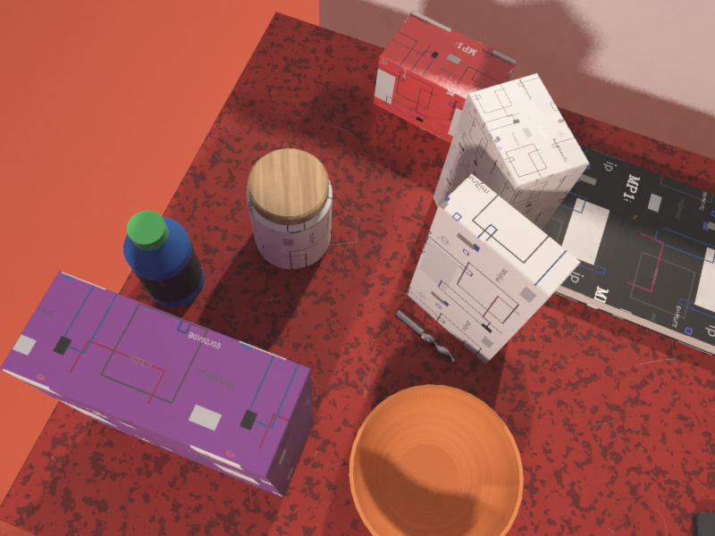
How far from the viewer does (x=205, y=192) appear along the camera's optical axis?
673 mm

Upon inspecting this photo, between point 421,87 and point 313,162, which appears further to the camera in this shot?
point 421,87

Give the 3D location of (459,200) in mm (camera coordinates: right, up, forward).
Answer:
(73, 48, 472)

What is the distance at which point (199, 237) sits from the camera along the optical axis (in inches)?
25.72

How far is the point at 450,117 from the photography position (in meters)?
0.674

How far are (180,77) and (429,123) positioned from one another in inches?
49.08

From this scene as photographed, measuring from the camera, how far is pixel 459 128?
0.561 m

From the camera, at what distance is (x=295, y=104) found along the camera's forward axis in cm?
71.9

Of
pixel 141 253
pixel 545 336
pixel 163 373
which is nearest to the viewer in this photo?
pixel 163 373

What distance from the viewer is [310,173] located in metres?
0.561

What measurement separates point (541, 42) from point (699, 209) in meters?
0.329

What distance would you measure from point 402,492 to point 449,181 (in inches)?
11.23

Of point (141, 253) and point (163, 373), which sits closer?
point (163, 373)

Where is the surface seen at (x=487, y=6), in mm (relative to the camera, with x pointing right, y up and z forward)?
(168, 338, 854)

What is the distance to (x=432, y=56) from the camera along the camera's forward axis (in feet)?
2.149

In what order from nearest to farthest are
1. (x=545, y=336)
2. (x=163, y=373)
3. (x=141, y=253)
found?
1. (x=163, y=373)
2. (x=141, y=253)
3. (x=545, y=336)

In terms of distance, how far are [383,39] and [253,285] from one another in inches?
20.11

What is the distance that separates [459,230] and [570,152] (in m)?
0.114

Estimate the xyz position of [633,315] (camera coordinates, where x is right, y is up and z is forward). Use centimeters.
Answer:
(26.4, -4.6, 63.2)

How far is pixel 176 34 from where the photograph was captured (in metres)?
1.814

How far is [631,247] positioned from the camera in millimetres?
653

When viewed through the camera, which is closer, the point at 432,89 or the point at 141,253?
the point at 141,253

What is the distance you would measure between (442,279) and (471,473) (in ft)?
0.570
